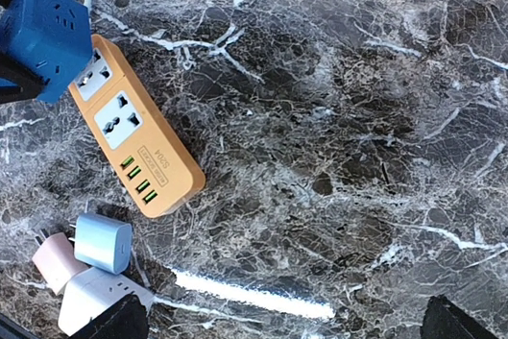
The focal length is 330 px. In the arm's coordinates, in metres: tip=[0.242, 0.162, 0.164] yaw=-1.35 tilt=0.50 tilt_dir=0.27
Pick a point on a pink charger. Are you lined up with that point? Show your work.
Pink charger: at (56, 261)
Where the gripper would land: (292, 231)
Gap right in the image: about -0.205 m
Gap up in the image: about -0.035 m
Image right, in the arm's axes = (cos(yaw), sin(yaw)) = (cos(-1.35), sin(-1.35)) = (0.219, -0.976)
Image up, in the arm's axes = (-sin(yaw), cos(yaw)) = (0.976, 0.219)
Move = gap right * image right + gap up * image up = -0.205 * (0.219, -0.976) + (-0.035) * (0.976, 0.219) = (-0.079, 0.192) m
New position = tip + move = (0.242, 0.162) + (-0.079, 0.192) = (0.163, 0.354) m
Distance to move = sqrt((-0.079)^2 + 0.192^2) = 0.208 m
Lined up (within 0.02 m)? 0.208 >= 0.02, so no
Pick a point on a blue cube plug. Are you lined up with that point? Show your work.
Blue cube plug: at (42, 31)
Where the gripper would land: (292, 231)
Gap right in the image: about -0.150 m
Gap up in the image: about 0.129 m
Image right, in the arm's axes = (cos(yaw), sin(yaw)) = (cos(-1.35), sin(-1.35)) = (0.219, -0.976)
Image up, in the arm's axes = (-sin(yaw), cos(yaw)) = (0.976, 0.219)
Move = gap right * image right + gap up * image up = -0.150 * (0.219, -0.976) + 0.129 * (0.976, 0.219) = (0.093, 0.175) m
New position = tip + move = (0.242, 0.162) + (0.093, 0.175) = (0.335, 0.337) m
Distance to move = sqrt(0.093^2 + 0.175^2) = 0.198 m
Lined up (within 0.02 m)? 0.198 >= 0.02, so no
